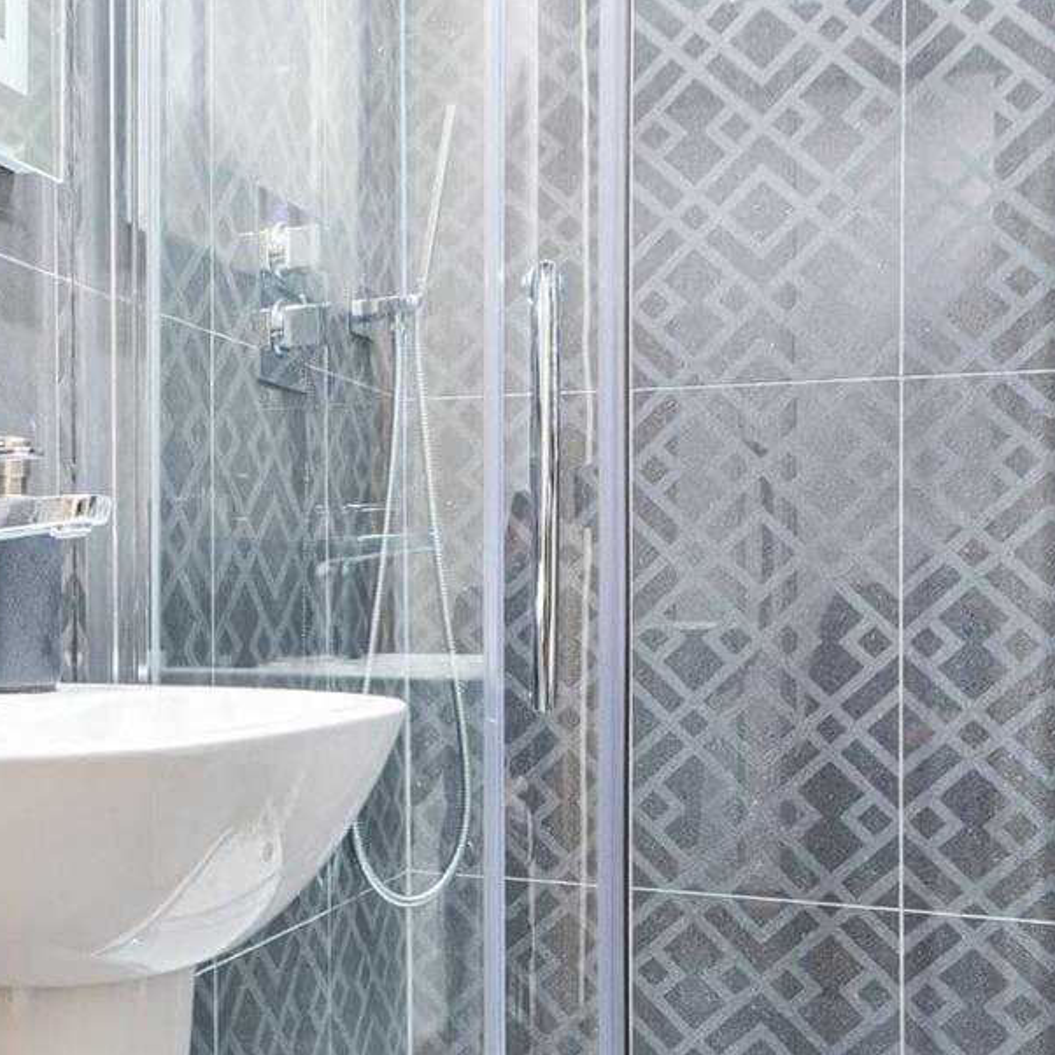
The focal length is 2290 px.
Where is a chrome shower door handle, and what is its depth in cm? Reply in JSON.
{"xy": [545, 465], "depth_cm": 165.4}
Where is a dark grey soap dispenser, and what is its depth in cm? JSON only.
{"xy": [9, 598], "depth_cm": 163.8}
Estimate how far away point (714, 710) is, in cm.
189.0
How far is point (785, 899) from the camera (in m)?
1.89
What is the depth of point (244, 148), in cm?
178.6
